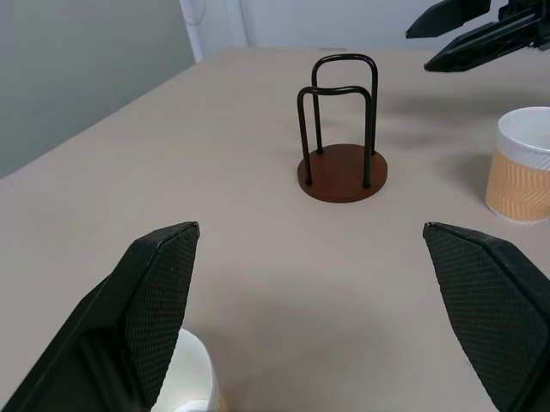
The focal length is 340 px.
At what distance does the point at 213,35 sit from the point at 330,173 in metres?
0.796

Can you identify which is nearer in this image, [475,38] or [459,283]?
[459,283]

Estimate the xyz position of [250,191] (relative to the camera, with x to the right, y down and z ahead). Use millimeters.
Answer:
(-29, -18, 397)

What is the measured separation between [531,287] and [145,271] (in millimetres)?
74

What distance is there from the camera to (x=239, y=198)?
1.283 feet

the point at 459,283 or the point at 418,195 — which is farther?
the point at 418,195

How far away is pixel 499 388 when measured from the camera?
70mm

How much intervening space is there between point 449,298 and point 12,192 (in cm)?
58.9

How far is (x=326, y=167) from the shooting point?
0.395 m

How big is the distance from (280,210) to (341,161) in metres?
0.098

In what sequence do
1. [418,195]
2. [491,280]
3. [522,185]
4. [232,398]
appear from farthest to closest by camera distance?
1. [418,195]
2. [522,185]
3. [232,398]
4. [491,280]

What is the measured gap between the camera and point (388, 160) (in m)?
0.391

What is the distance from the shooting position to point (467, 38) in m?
0.258

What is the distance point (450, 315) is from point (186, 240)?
7.4 centimetres

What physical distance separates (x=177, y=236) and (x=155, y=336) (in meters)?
0.024

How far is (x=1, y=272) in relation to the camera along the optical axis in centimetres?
36.8

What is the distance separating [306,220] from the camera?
0.349 metres

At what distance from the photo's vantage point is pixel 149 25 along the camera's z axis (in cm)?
85.5

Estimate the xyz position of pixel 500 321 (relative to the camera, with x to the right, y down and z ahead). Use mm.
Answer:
(46, 24, 69)

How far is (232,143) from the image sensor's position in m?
0.482

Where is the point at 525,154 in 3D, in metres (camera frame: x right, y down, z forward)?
(0.194, -0.041, 0.259)

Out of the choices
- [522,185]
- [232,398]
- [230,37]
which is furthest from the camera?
[230,37]
